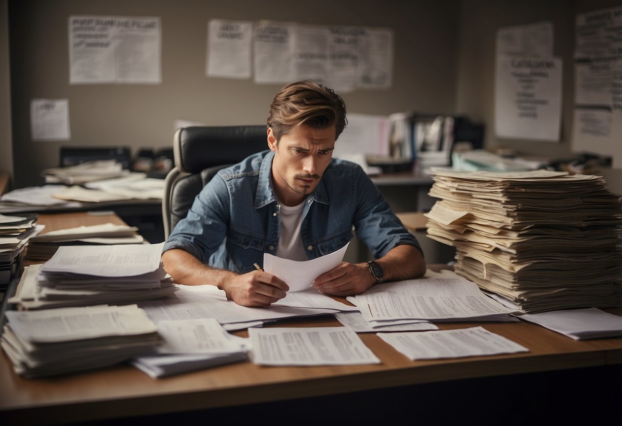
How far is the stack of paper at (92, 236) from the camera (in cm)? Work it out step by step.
Endpoints: (27, 249), (137, 230)
Actual size ≈ 33.1 cm
Size in the image = √((137 − 27)² + (249 − 230)²) = 112 px
Focal length ≈ 600 px
Distance = focal length × actual size ÷ size in the image = 600 × 33.1 ÷ 112 = 177.3 cm
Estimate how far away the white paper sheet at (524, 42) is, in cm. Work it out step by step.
Endpoints: (495, 40), (553, 39)
Actual size ≈ 31.6 cm
Size in the image = √((553 − 495)² + (40 − 39)²) = 58 px
Distance = focal length × actual size ÷ size in the image = 600 × 31.6 ÷ 58 = 326.9 cm
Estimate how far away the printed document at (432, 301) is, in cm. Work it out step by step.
Endpoints: (365, 318), (516, 310)
Actual size ≈ 33.1 cm
Size in the image = √((516 − 365)² + (318 − 310)²) = 151 px
Distance = focal length × actual size ÷ size in the image = 600 × 33.1 ÷ 151 = 131.5 cm
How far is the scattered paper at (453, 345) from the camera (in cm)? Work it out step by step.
Endpoints: (377, 334), (528, 350)
Actual size ≈ 27.6 cm
Size in the image = √((528 − 377)² + (350 − 334)²) = 152 px
Distance = focal length × actual size ÷ size in the image = 600 × 27.6 ÷ 152 = 108.9 cm
